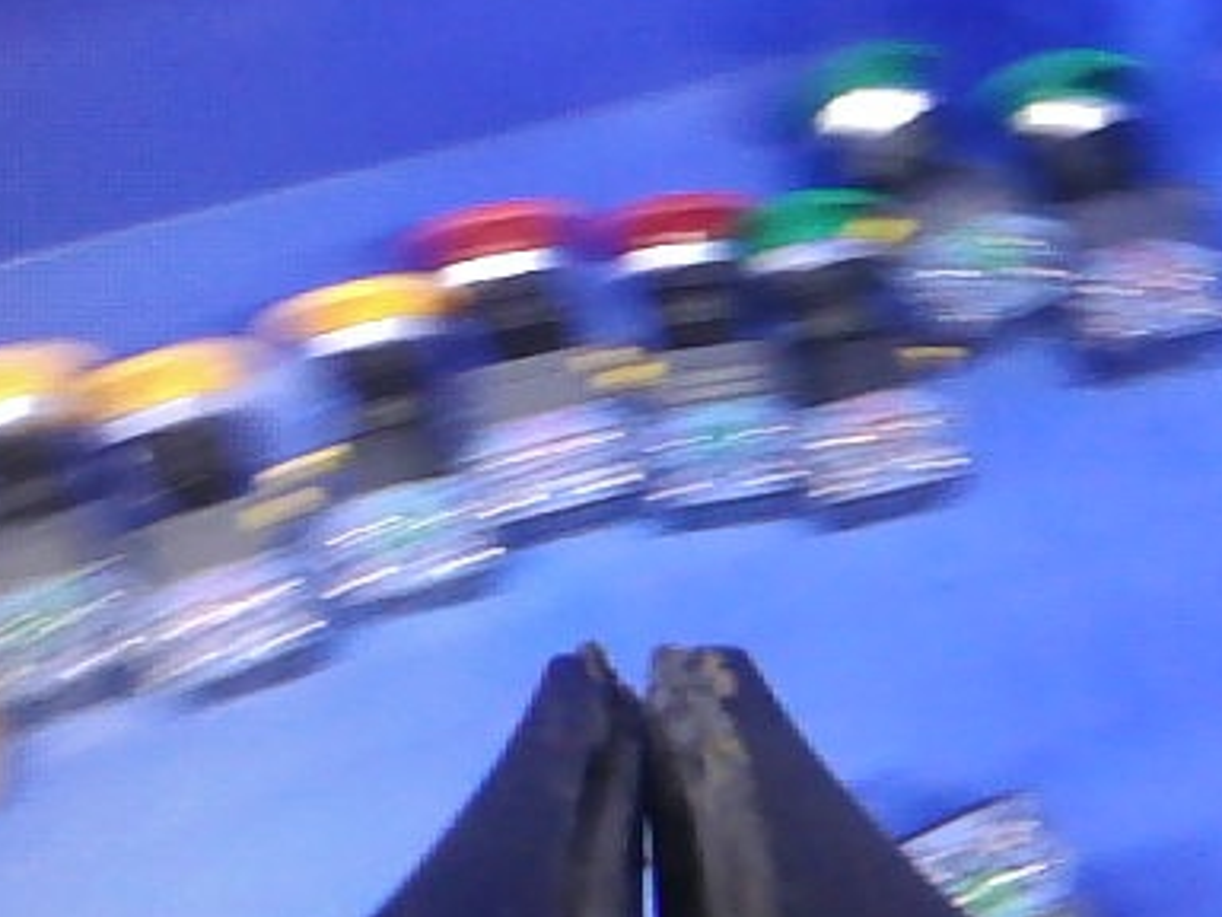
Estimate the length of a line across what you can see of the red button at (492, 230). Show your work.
Physical span: about 3.8 cm
Edges: (411, 244), (571, 218)
Span in pixels = sqrt((571 - 411)^2 + (244 - 218)^2) = 162 px
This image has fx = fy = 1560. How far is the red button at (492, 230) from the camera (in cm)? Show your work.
Depth = focal length * physical span / span in pixels = 1560 * 3.8 / 162 = 36.6 cm
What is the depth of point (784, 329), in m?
0.367
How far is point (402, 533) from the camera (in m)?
0.342
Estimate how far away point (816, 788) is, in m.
0.095
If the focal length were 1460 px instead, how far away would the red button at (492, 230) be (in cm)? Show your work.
Depth = focal length * physical span / span in pixels = 1460 * 3.8 / 162 = 34.2 cm
